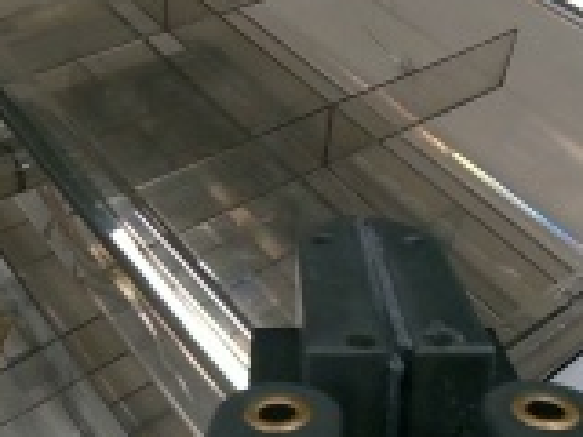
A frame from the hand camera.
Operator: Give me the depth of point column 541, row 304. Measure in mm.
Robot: About 127 mm.
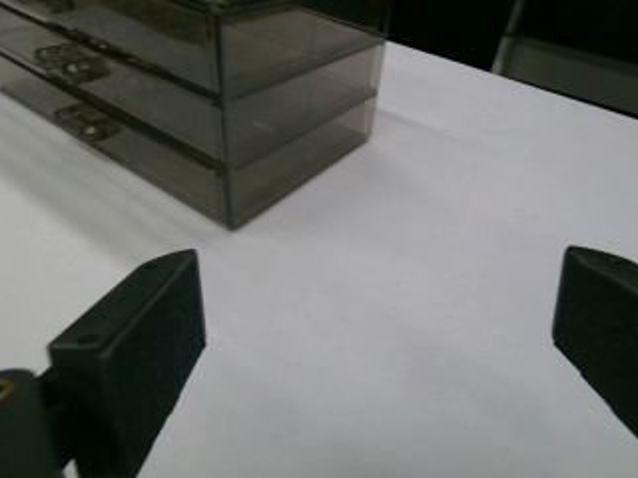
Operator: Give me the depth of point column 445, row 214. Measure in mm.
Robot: About 248 mm.
